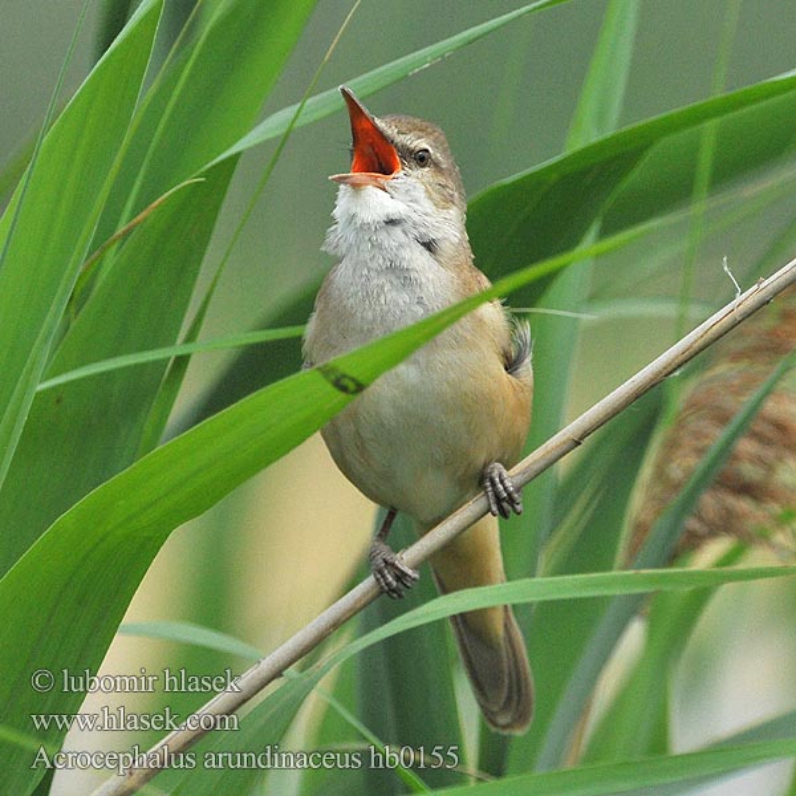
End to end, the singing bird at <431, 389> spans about 0.180 metres.
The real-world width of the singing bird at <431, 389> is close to 0.058 metres.
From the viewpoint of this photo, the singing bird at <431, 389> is 0.511 metres away.
